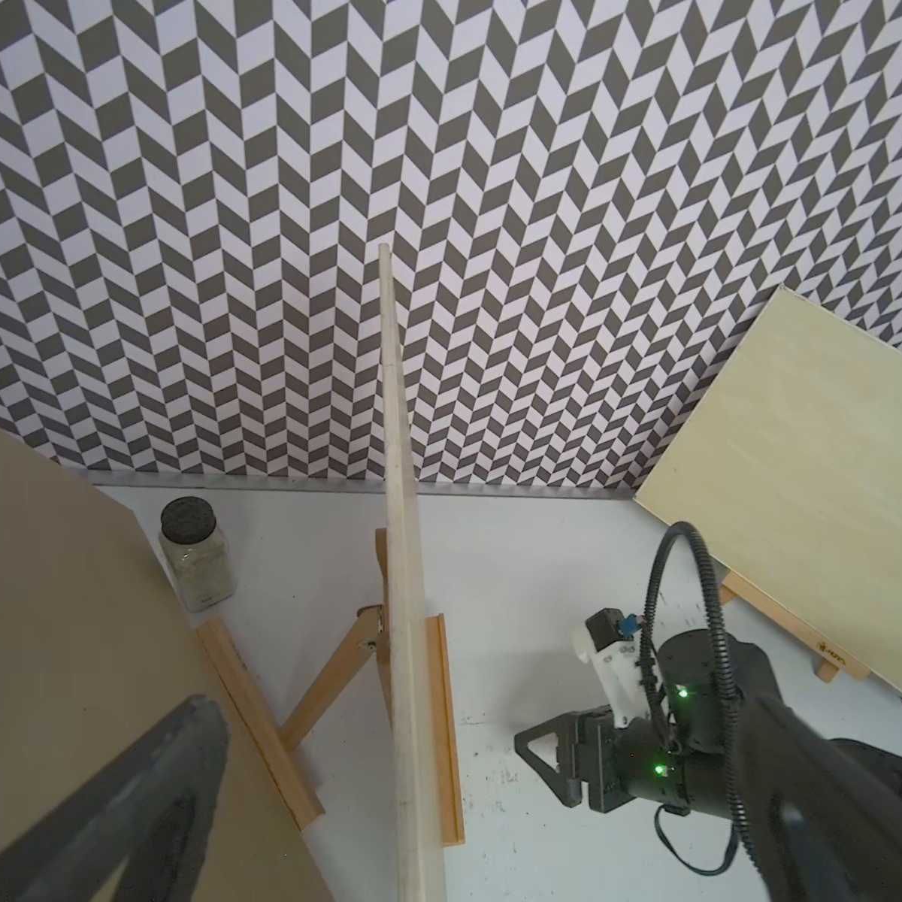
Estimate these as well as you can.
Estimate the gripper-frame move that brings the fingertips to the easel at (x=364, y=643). 5.5 cm to the left / 19.0 cm down / 21.7 cm forward.
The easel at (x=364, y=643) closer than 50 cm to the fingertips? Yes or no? Yes.
